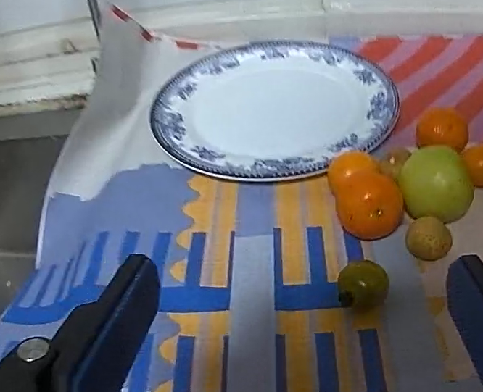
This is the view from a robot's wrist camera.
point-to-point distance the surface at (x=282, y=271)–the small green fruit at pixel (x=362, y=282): 5 cm
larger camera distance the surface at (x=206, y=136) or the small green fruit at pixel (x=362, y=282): the surface at (x=206, y=136)
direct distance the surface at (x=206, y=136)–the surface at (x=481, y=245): 23 cm
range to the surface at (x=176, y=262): 28 cm
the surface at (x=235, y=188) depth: 32 cm
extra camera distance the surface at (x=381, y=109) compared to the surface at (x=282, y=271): 9 cm
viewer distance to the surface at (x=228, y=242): 29 cm
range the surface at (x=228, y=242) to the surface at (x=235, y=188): 5 cm
